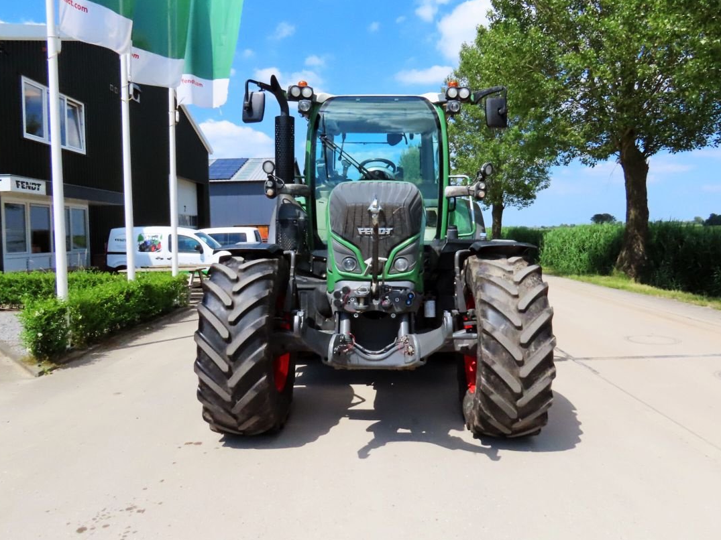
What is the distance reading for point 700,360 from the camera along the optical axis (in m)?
7.07

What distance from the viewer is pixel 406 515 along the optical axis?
3.23 metres

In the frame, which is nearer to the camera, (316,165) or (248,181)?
(316,165)

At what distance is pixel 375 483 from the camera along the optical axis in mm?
3625

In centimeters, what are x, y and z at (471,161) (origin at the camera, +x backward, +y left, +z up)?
(-2973, -583, 571)

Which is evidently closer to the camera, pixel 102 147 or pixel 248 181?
pixel 102 147

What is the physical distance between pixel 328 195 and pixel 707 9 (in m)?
7.83

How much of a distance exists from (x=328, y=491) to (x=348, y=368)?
88 cm

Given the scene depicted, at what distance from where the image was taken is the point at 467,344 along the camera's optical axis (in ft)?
13.3

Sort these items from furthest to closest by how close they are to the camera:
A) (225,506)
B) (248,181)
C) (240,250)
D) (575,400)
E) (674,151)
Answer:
(248,181) → (674,151) → (575,400) → (240,250) → (225,506)

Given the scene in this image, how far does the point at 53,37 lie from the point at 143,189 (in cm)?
1526

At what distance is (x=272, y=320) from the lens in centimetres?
414

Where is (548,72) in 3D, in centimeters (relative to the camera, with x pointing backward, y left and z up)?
(-1652, -550, 578)

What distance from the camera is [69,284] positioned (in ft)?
33.4

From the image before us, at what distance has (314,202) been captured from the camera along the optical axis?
543 centimetres

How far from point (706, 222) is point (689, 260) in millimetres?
1943

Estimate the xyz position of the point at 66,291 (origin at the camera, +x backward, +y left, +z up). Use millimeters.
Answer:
(-7732, 3941, -290)

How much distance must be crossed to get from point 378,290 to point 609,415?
7.88 ft

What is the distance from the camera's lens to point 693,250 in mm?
14996

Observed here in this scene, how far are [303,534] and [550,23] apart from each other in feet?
55.1

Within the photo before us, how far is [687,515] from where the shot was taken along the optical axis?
3.22m

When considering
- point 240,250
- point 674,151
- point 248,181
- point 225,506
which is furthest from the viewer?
point 248,181

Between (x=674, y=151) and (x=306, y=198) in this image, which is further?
(x=674, y=151)
